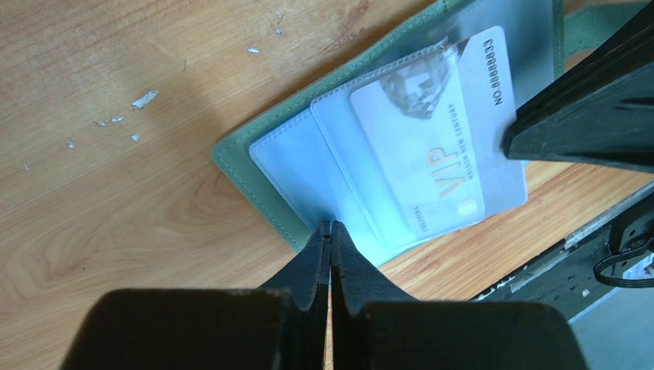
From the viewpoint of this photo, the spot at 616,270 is 289 millimeters away.
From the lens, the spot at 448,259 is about 207 millimeters away.
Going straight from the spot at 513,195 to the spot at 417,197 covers 44 millimeters.
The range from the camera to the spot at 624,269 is 293 millimeters.
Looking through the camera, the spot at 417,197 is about 145 millimeters away.
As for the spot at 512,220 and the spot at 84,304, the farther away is the spot at 512,220.
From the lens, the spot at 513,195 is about 148 millimeters away.
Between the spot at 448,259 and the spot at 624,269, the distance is 208 millimeters.
